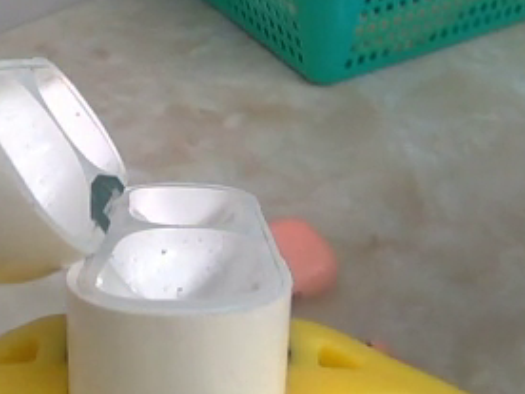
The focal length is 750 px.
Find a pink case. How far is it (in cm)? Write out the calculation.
Location: (303, 257)
Endpoints: (294, 220), (321, 291)
Span in the image = sqrt((321 - 294)**2 + (291 - 220)**2) = 76 px
Real span ~ 3.7 cm
Depth = focal length * real span / span in the image = 750 * 3.7 / 76 = 36.5 cm
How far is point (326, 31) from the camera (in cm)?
47.3
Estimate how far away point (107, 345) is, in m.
0.063
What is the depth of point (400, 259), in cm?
37.9
